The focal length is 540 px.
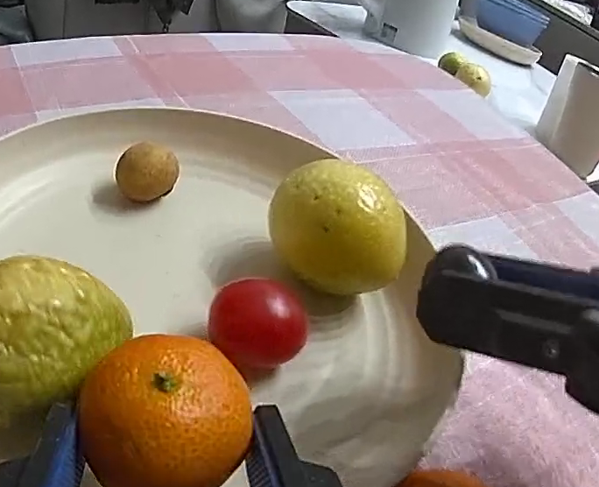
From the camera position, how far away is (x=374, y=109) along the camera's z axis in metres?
0.369

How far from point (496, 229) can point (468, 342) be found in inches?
7.03

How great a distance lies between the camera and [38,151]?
0.676 feet

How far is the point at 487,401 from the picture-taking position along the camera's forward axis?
0.635ft

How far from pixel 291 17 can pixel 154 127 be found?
72.0cm

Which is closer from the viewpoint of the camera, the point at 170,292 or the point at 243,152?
the point at 170,292

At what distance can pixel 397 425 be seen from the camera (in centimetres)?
15.9

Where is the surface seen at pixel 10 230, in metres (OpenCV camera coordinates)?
(-0.109, -0.006, 0.183)

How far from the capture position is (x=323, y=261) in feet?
0.599

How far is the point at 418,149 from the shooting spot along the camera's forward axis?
33.9cm

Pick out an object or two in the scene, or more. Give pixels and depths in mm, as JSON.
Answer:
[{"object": "small brown fruit", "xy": [146, 172], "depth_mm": 210}, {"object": "smooth yellow fruit", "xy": [338, 226], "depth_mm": 179}, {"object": "cream plate", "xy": [39, 193], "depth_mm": 202}, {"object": "orange", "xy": [165, 420], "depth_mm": 97}, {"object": "bumpy yellow-green fruit", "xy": [30, 342], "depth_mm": 108}, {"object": "red tomato", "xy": [257, 323], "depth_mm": 157}]

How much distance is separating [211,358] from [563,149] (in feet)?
2.116

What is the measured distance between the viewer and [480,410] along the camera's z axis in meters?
0.189

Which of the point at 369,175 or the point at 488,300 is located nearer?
the point at 488,300

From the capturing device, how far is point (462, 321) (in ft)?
0.429

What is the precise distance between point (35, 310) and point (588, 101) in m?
0.656

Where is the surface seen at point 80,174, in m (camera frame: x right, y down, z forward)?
(-0.093, -0.031, 0.218)

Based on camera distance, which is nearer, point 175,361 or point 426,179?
point 175,361
